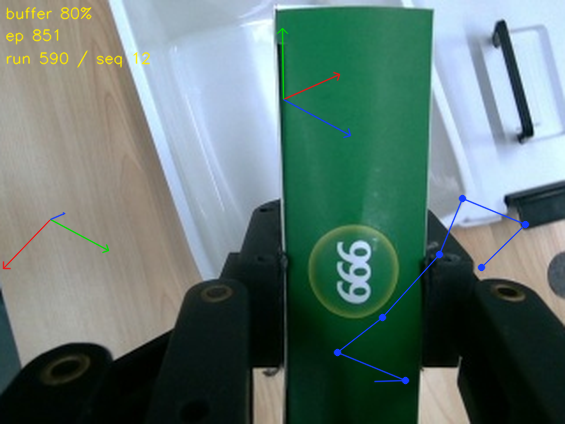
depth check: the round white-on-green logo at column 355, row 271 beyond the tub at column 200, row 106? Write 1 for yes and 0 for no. 0
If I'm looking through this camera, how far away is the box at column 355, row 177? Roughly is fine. 3 in
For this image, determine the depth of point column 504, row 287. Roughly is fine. 3 in
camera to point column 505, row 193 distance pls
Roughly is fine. 13 in
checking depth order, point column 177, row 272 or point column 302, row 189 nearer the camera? Point column 302, row 189
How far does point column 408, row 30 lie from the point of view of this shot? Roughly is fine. 3 in
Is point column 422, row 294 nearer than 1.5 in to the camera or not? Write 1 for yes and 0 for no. 0
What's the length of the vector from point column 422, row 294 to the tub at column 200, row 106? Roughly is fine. 12 in
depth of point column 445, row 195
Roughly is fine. 10 in
